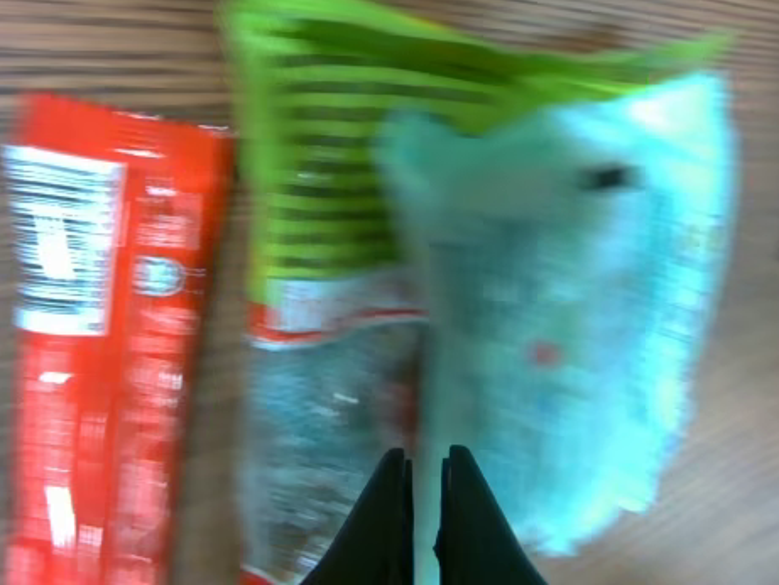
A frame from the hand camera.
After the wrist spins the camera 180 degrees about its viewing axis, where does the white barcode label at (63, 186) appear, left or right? right
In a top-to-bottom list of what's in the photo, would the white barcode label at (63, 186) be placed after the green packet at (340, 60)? yes
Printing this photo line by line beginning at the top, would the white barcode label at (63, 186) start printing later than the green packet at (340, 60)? yes
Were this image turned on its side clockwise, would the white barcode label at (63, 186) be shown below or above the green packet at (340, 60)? above
